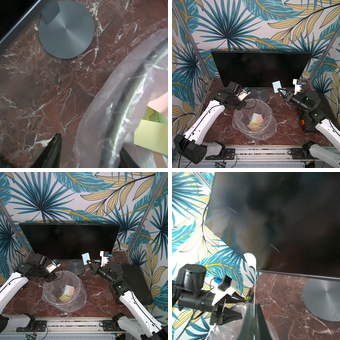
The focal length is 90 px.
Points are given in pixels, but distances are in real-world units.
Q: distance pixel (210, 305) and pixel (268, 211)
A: 30 centimeters
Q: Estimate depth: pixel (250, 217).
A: 24 centimeters
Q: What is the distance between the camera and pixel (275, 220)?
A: 20 centimeters
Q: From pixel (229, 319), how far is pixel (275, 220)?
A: 30 centimeters
